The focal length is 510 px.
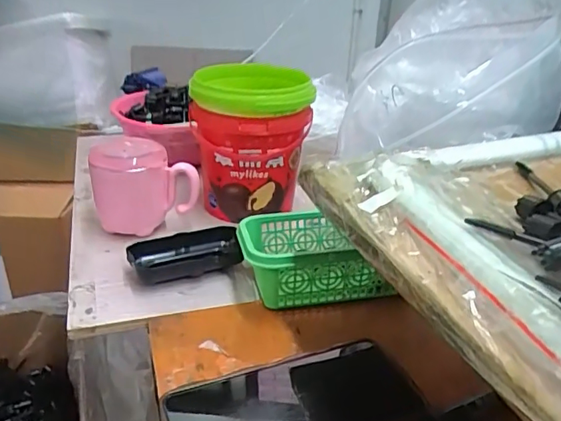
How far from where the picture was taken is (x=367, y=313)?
1.477 ft

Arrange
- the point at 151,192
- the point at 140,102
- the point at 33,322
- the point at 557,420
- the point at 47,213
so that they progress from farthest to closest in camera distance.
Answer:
the point at 47,213 > the point at 33,322 > the point at 140,102 > the point at 151,192 > the point at 557,420

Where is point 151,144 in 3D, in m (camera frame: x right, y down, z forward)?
(-0.136, -0.069, 0.534)

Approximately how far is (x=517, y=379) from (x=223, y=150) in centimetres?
39.4

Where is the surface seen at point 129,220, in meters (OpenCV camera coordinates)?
(-0.159, 0.010, 0.534)

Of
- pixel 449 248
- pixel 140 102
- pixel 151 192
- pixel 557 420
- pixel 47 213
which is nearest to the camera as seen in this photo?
pixel 557 420

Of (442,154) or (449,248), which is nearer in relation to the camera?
(449,248)

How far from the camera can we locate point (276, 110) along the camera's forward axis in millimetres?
521

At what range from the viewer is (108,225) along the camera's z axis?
54.1 cm

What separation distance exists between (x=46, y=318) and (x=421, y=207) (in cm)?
73.5

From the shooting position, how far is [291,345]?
400 mm

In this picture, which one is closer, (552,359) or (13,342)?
(552,359)

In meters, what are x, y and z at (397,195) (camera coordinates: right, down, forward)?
(0.071, -0.009, 0.318)

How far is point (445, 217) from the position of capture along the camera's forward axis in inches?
11.26

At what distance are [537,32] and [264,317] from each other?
1.174 feet

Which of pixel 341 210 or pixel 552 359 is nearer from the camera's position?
pixel 552 359

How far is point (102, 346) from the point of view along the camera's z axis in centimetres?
85.5

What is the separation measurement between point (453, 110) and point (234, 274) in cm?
24.8

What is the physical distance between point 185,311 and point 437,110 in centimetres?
28.2

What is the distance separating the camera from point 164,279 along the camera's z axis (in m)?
0.480

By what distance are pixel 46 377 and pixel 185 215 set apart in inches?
20.92

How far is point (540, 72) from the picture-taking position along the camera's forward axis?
0.480 metres

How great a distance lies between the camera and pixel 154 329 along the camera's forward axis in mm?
414
